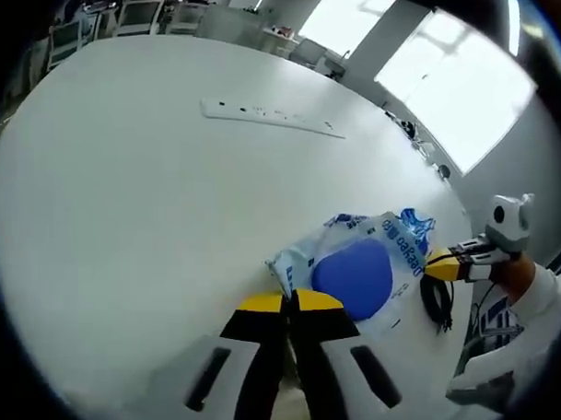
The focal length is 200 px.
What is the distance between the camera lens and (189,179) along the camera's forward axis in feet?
0.53

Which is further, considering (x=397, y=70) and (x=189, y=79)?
(x=397, y=70)

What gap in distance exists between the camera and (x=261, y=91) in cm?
33.6

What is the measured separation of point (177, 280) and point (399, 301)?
0.698ft

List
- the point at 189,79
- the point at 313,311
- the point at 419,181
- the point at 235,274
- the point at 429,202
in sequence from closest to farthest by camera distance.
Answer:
the point at 313,311 < the point at 235,274 < the point at 189,79 < the point at 429,202 < the point at 419,181

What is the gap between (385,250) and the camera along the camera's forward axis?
18.3cm

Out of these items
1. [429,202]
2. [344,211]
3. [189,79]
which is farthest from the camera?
[429,202]

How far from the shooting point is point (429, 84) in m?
1.47

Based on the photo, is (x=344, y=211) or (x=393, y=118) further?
(x=393, y=118)

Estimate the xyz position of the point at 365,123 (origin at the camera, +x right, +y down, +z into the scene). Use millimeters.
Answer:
(283, -290, 564)

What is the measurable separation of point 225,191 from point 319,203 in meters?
0.11

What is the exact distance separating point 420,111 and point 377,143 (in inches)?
84.16

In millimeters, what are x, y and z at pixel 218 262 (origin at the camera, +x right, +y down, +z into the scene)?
(-46, 38, 135)

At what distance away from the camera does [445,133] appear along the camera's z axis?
1516mm

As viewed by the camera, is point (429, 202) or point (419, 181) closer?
point (429, 202)

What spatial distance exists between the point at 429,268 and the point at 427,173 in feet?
2.60

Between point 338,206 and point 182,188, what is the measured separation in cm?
17.8

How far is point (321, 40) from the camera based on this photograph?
8.318 feet

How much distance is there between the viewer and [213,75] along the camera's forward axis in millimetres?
298

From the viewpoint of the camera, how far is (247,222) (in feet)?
0.54

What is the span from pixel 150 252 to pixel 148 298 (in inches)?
1.30

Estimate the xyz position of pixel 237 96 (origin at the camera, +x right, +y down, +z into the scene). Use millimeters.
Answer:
(-76, -192, 284)

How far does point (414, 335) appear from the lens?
17.0cm
